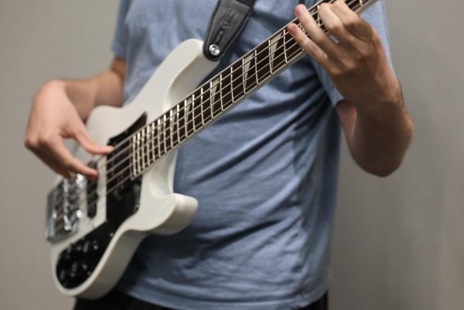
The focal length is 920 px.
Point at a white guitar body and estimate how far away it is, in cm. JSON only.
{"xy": [153, 179], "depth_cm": 116.7}
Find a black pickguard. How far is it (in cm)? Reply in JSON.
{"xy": [115, 214], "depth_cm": 121.5}
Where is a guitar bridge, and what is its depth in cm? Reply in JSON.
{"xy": [64, 208], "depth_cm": 134.8}
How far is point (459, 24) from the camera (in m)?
1.186
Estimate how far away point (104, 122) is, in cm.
132.0
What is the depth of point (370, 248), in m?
1.370
